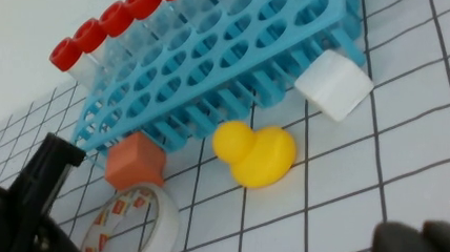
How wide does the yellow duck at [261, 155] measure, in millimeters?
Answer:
50
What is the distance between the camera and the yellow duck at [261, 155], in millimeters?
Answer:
393
